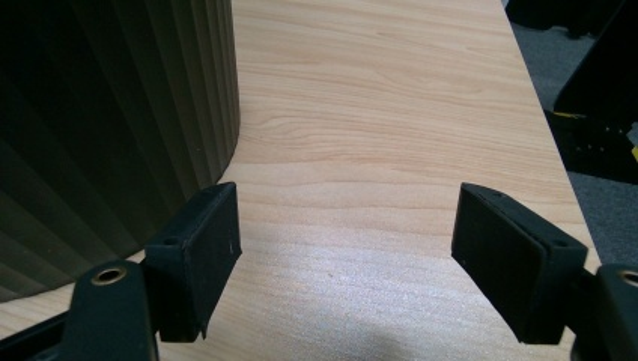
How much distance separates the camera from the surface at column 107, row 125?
0.096 m

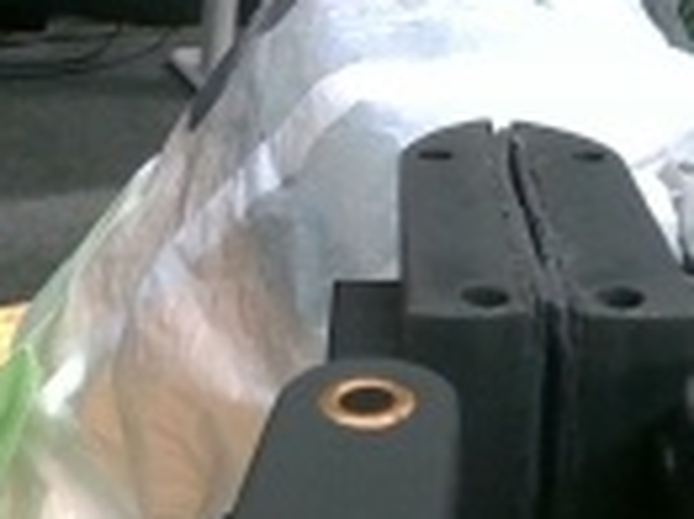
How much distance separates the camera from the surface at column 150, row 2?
2.206 m

